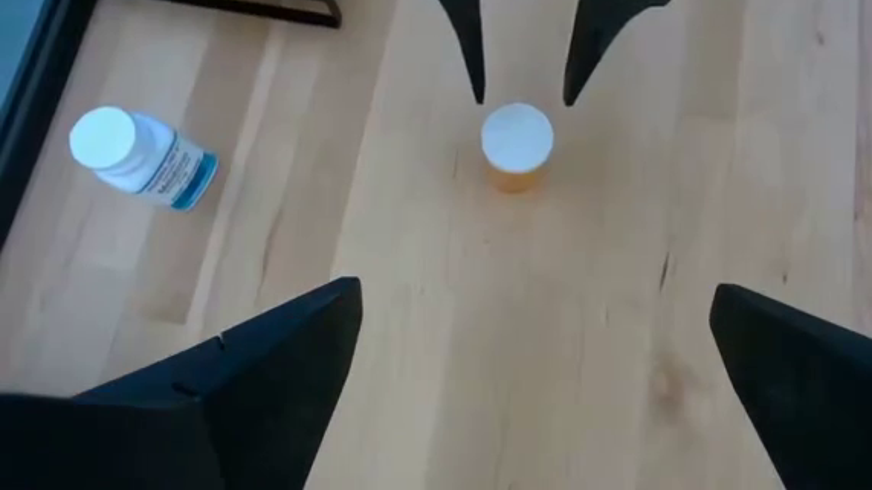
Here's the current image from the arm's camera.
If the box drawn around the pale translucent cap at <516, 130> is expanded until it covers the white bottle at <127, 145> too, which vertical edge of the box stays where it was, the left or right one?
Right.

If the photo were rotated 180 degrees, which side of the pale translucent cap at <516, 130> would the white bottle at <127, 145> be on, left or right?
Right.

